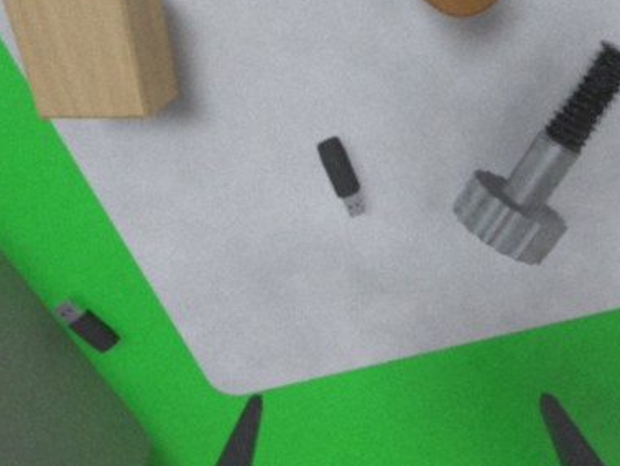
Q: nearer the camera? the block at pixel x=94, y=51 or the USB stick at pixel x=86, y=325
A: the block
Q: Looking at this photo, what's the depth of the bolt at pixel x=543, y=167?
A: approx. 210 mm
Q: If you measured from the camera, how much farther would the point at x=115, y=265 be than the plug at pixel x=341, y=175?
A: approx. 48 mm
Q: For this image, determine the depth of the point at x=601, y=237.
A: approx. 259 mm
Q: Now determine: the point at x=219, y=387 or the point at x=615, y=293, which is farther from the camera?
A: the point at x=219, y=387
Q: how about the point at x=416, y=7, is it farther than 90 mm from the camera
A: yep
